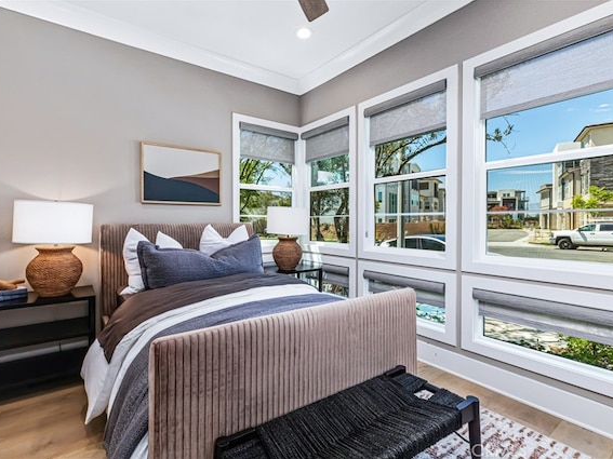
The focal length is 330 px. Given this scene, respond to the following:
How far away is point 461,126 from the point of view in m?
2.50

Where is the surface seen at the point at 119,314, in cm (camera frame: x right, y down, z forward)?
(-115, 52, 196)

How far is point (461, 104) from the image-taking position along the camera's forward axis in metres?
2.50

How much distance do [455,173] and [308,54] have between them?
6.26 feet

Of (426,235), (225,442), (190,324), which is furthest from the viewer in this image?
(426,235)

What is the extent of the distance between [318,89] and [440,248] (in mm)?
2301

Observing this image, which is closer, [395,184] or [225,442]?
[225,442]

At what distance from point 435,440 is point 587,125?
6.60ft

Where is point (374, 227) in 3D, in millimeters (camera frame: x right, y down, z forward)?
(683, -22, 3328)

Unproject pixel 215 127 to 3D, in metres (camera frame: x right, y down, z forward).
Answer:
(-0.96, -1.07, 3.40)

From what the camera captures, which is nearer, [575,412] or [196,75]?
[575,412]

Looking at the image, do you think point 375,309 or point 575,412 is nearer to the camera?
point 375,309

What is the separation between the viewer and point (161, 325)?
5.00ft

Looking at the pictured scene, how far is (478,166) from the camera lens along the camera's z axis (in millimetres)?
2456

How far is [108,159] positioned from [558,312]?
3.52m

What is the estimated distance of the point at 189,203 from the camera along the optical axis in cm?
323

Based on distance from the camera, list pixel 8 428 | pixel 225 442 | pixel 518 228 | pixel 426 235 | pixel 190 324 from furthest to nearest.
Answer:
1. pixel 426 235
2. pixel 518 228
3. pixel 8 428
4. pixel 190 324
5. pixel 225 442

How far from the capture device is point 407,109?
9.59ft

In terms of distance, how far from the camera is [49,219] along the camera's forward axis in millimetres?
2143

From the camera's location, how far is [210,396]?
1105 mm

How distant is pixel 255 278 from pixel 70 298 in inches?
52.2

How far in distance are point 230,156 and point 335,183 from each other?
1202 mm

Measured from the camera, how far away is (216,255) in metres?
2.62
